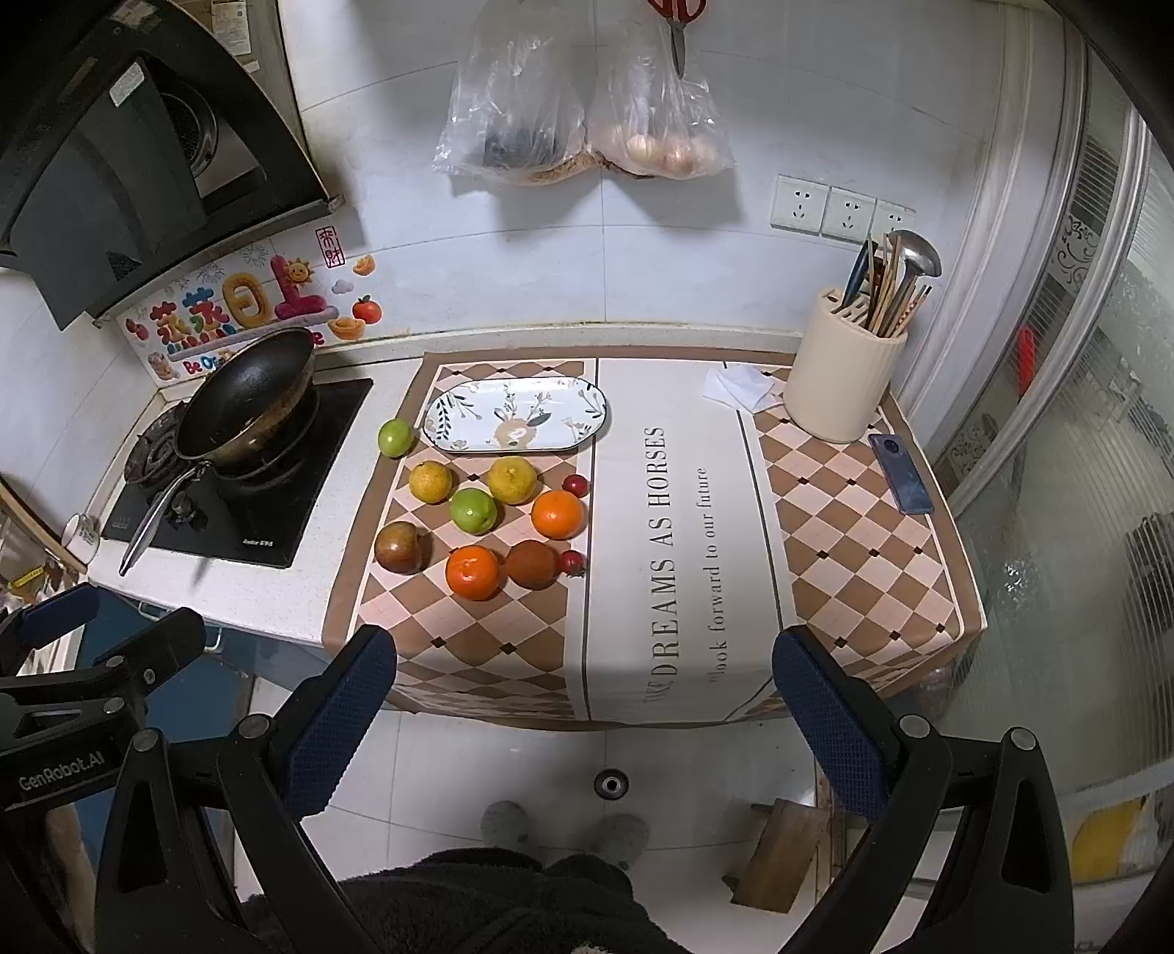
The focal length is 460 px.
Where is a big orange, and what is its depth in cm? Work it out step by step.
Location: (556, 514)
Opposite edges: (530, 514), (583, 514)
Span in pixels = 583 − 530 = 53 px
Physical span ≈ 6.3 cm
Depth = focal length × physical span ÷ span in pixels = 460 × 6.3 ÷ 53 = 54.7 cm
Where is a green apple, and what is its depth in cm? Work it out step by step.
Location: (475, 511)
Opposite edges: (450, 511), (497, 511)
Span in pixels = 497 − 450 = 47 px
Physical span ≈ 5.9 cm
Depth = focal length × physical span ÷ span in pixels = 460 × 5.9 ÷ 47 = 57.7 cm
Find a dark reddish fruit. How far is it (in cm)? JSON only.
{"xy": [572, 564], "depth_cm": 52.3}
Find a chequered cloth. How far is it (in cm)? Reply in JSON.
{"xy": [491, 657], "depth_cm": 47.8}
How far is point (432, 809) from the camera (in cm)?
98.0
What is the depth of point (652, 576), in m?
0.529
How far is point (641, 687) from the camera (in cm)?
49.7
